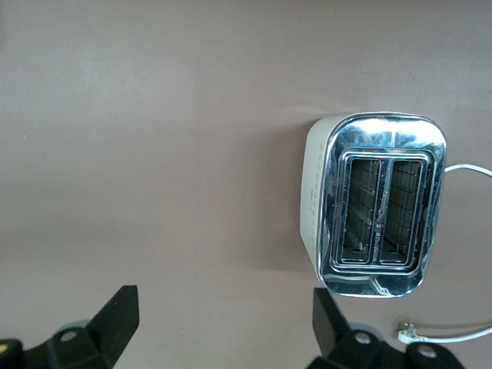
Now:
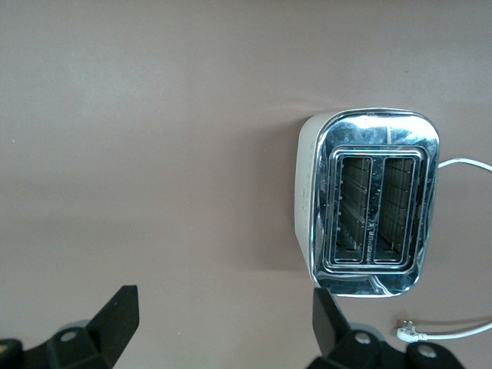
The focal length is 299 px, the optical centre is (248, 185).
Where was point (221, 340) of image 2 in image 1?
[223, 338]
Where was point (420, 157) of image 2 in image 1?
[428, 161]
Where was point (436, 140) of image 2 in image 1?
[443, 144]
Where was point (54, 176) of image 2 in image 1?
[63, 172]
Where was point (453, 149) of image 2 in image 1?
[457, 155]
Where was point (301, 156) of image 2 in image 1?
[309, 158]
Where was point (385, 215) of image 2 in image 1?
[391, 217]
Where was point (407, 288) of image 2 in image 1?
[411, 290]
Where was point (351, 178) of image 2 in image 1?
[358, 180]
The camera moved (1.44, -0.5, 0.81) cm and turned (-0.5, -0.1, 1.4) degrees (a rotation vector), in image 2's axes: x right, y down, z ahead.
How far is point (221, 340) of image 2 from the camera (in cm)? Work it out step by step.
Same point in image 1: (223, 338)
Lens distortion: small
Corrected for the turn = (223, 338) rotated by (0.5, 0.1, -1.4) degrees = (227, 335)
Shift in x = 227 - 221 = 6 px, too small to triangulate
Estimated depth ~ 62.5 cm
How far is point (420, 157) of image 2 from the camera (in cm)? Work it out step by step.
Same point in image 1: (428, 161)
Lens distortion: small
Corrected for the turn = (428, 161) rotated by (0.5, 0.1, -1.4) degrees = (428, 154)
Shift in x = 428 - 420 = 8 px, too small to triangulate
Estimated depth ~ 35.6 cm
